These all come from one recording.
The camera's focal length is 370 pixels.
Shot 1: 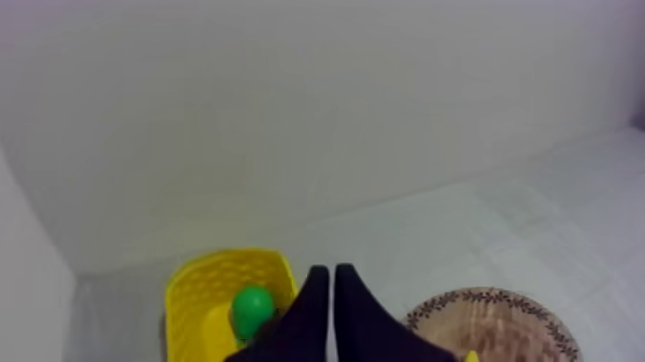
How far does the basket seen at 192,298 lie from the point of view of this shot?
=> 52.1 cm.
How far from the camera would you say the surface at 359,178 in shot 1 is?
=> 72.4 cm.
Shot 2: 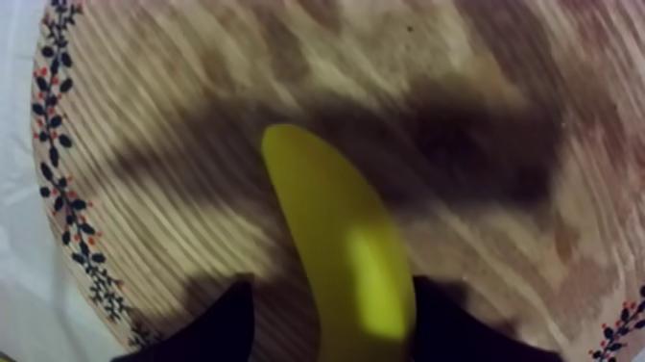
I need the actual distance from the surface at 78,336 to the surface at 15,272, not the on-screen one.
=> 6.7 cm.
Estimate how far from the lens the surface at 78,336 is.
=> 19.5 cm.
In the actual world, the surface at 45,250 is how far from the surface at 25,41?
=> 12.3 cm.
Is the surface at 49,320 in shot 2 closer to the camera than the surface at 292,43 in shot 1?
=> Yes.
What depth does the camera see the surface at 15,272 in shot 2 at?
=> 19.0 cm.
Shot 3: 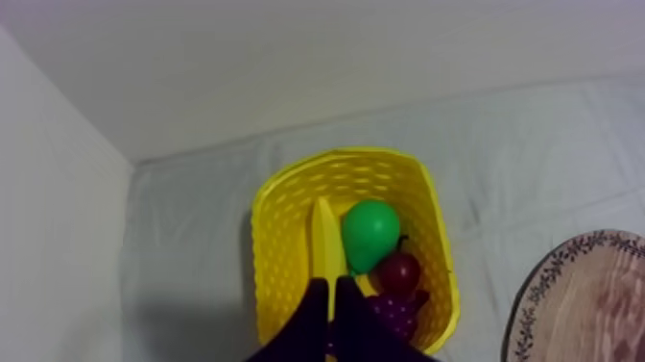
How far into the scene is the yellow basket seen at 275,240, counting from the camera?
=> 39.5 cm.
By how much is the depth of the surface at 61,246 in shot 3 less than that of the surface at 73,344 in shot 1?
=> 14.8 cm.
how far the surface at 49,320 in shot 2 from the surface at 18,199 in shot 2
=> 9.2 cm.
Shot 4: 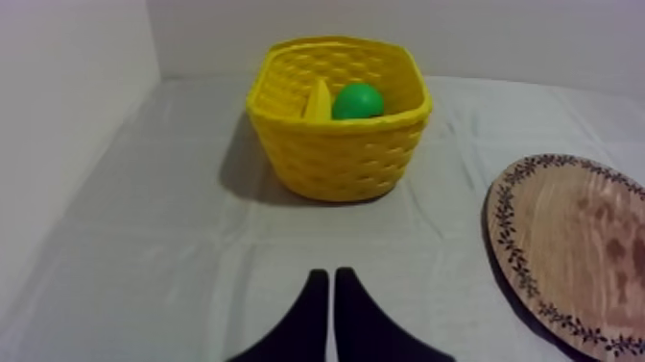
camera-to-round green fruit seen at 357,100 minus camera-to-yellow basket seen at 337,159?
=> 10.4 cm.
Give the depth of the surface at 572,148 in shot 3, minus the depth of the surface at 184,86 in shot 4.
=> -18.3 cm.
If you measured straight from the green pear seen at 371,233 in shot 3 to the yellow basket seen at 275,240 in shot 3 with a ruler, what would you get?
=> 10.6 cm.
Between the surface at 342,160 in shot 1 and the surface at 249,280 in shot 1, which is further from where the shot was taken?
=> The surface at 342,160 in shot 1.
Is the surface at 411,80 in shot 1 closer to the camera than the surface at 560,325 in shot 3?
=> No.
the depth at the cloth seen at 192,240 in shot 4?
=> 36.6 cm.
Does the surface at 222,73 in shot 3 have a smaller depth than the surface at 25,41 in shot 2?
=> No.
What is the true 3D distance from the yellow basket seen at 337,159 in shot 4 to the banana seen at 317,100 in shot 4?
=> 16.5 cm.
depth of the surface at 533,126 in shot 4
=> 50.1 cm.
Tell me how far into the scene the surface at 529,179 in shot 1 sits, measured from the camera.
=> 78.3 cm.
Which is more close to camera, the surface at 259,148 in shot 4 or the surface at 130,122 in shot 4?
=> The surface at 259,148 in shot 4.
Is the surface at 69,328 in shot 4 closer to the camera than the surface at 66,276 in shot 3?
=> Yes.
